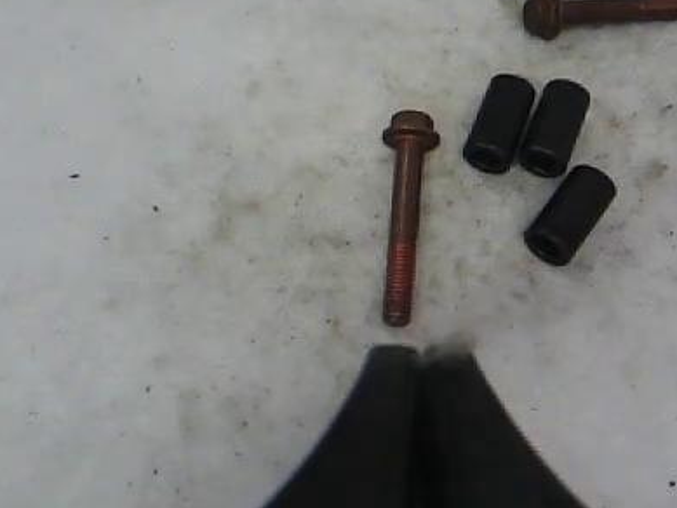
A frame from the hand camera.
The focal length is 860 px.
Tell me the distance from the viewpoint to the spot at pixel (301, 501). In camera coordinates, the spot at pixel (301, 501) has a depth of 81 millimeters.
How far is the spot at pixel (265, 315) from me, looking through this camera? From the viewpoint of this photo, the spot at pixel (265, 315) is 276 millimeters away.
Not the pixel distance, the real one: how far is the spot at pixel (301, 501) from the spot at pixel (563, 315)? The vector from the spot at pixel (301, 501) to the spot at pixel (563, 315) has a length of 221 millimeters.
closest to cam between the spot at pixel (7, 207) and the spot at pixel (465, 482)? Checking the spot at pixel (7, 207) against the spot at pixel (465, 482), the one with less depth is the spot at pixel (465, 482).
Depth reading at the spot at pixel (658, 232)? From the lens, the spot at pixel (658, 232) is about 303 millimeters away.
Can you tell how far the spot at pixel (563, 315) is from the camera? The spot at pixel (563, 315) appears at a camera distance of 287 millimeters.
